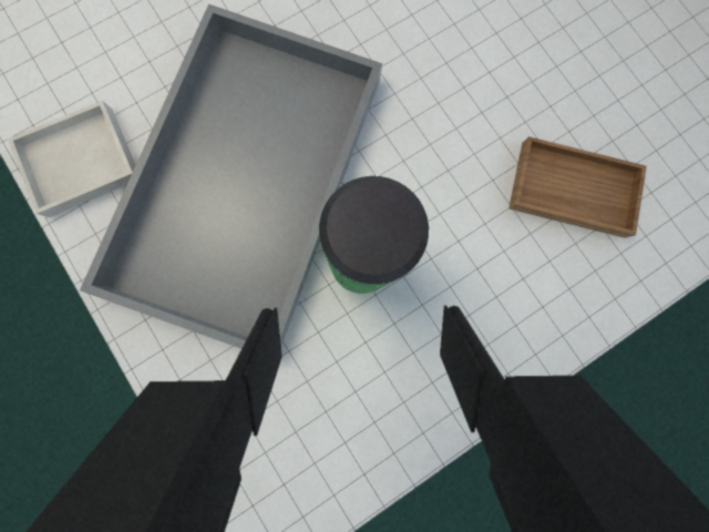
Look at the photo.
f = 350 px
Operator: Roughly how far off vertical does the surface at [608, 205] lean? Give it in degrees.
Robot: 90
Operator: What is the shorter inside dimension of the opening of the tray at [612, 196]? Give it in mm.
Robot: 56
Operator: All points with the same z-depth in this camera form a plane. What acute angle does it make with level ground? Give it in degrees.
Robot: 7
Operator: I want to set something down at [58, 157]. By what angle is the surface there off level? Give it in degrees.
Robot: 0
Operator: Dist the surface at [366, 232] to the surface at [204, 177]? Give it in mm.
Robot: 200
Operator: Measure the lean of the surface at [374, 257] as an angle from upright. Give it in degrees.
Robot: 90
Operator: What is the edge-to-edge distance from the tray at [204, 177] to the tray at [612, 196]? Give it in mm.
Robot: 139
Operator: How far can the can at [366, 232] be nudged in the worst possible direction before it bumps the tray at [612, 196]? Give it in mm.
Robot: 111
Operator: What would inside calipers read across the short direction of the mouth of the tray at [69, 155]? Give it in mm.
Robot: 63
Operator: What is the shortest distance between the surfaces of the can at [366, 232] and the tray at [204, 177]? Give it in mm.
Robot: 13
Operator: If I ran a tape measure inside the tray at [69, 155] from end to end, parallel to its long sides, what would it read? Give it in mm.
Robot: 75
